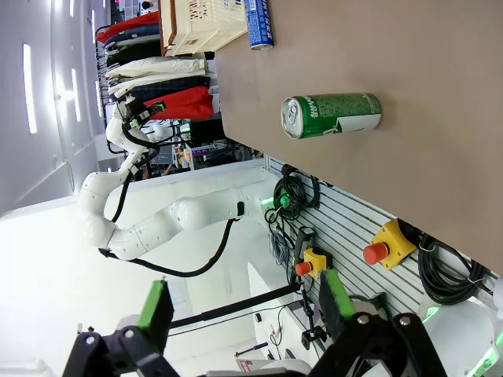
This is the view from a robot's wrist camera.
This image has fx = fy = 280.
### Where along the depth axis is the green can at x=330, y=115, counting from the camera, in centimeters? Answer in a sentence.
From where the picture was taken, the green can at x=330, y=115 is about 32.2 centimeters away.

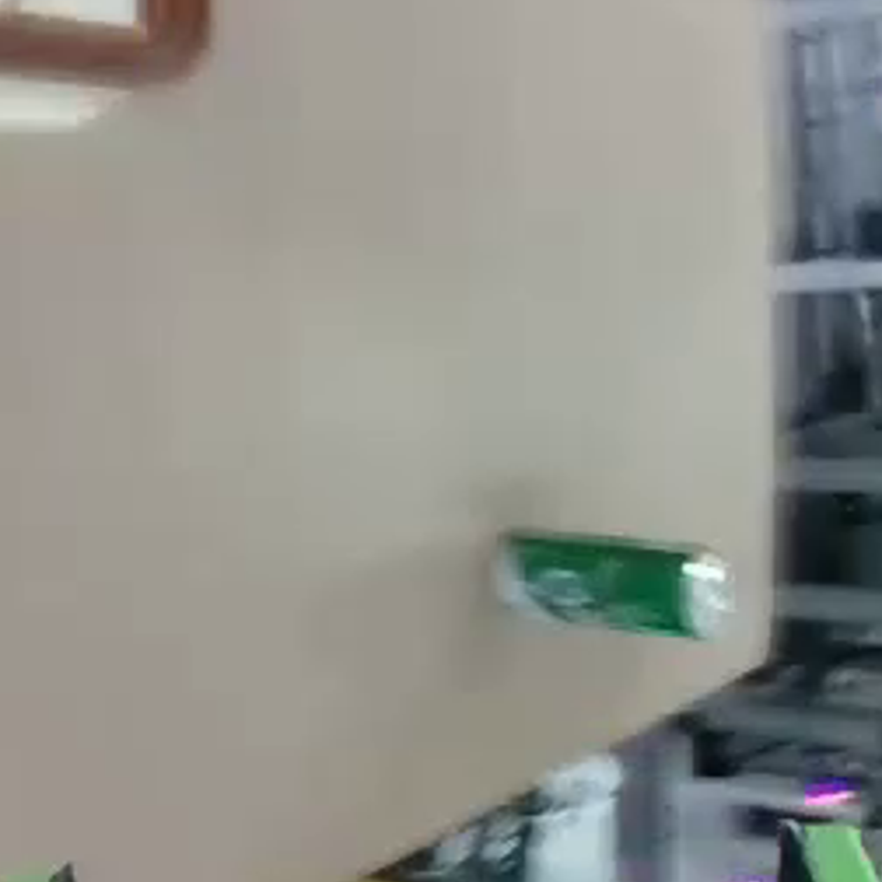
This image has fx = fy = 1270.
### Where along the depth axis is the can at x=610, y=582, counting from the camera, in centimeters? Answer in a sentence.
From where the picture was taken, the can at x=610, y=582 is about 67.3 centimeters away.

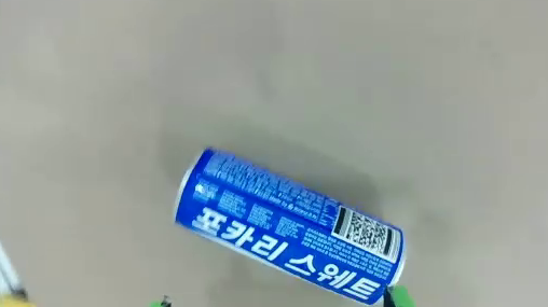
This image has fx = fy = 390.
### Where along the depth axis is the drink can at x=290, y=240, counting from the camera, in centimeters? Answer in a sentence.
From where the picture was taken, the drink can at x=290, y=240 is about 20.0 centimeters away.

